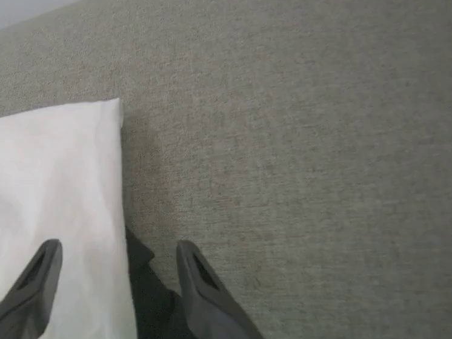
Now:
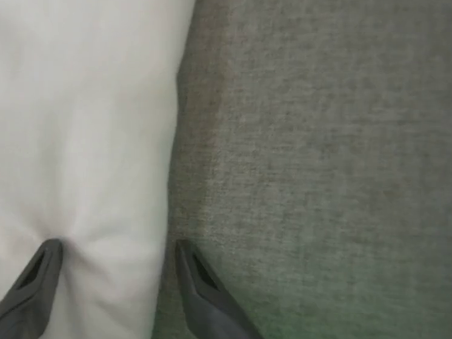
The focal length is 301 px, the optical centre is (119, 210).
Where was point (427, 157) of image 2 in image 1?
[141, 201]
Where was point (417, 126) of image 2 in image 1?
[137, 186]
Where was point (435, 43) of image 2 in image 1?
[147, 145]
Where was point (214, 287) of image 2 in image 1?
on the gripper
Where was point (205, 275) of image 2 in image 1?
on the gripper
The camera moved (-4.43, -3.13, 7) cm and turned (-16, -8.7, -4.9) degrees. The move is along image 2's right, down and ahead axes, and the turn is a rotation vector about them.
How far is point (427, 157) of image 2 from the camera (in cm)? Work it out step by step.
Same point in image 1: (141, 201)
Lens distortion: too large to triangulate
Depth ~ 7.5 cm
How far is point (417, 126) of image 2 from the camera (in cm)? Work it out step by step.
Same point in image 1: (137, 186)
Lens distortion: too large to triangulate
Depth ~ 7.7 cm
